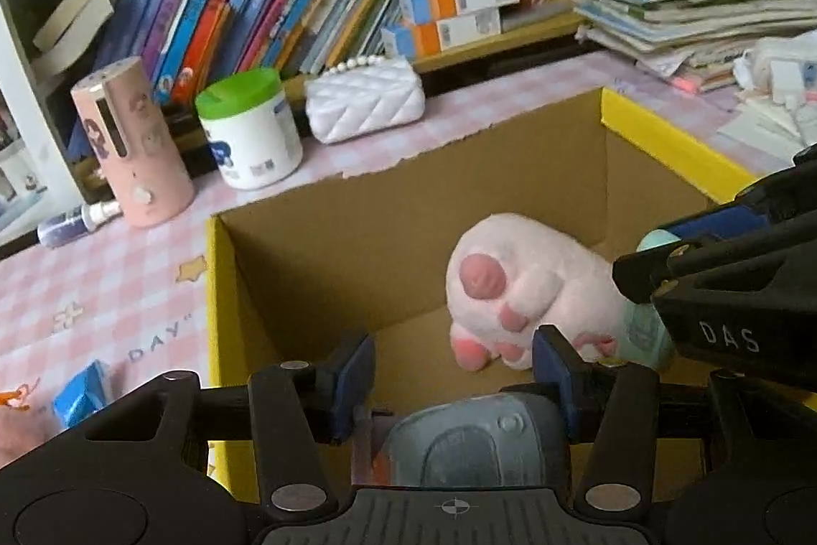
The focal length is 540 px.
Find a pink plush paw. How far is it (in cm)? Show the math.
Pixel: (482, 274)
Edges: (459, 276), (506, 276)
Size in pixels = 506 − 459 = 47 px
Actual size ≈ 2.3 cm
Distance from the camera = focal length × actual size / size in pixels = 540 × 2.3 / 47 = 26.4 cm
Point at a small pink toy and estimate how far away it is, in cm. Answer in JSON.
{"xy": [517, 274], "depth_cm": 26.0}
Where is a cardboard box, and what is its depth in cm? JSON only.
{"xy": [310, 265], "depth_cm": 29.3}
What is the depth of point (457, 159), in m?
0.296
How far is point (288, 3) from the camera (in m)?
0.600
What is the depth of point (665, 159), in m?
0.270
